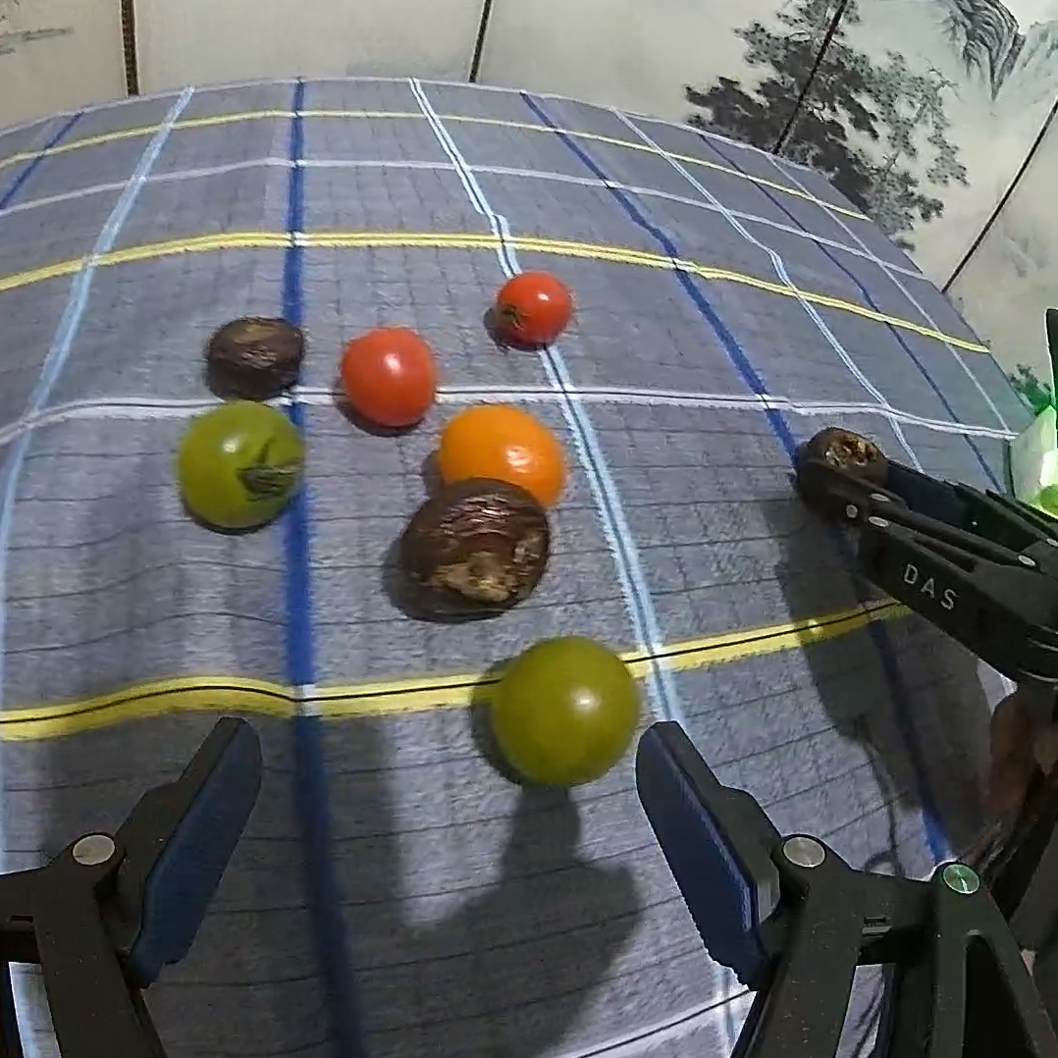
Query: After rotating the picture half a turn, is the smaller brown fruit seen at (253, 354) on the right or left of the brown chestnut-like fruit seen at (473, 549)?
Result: right
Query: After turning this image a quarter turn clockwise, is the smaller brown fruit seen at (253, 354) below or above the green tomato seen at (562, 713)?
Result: above
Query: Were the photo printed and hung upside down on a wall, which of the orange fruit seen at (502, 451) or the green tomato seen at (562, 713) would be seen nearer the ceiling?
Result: the green tomato
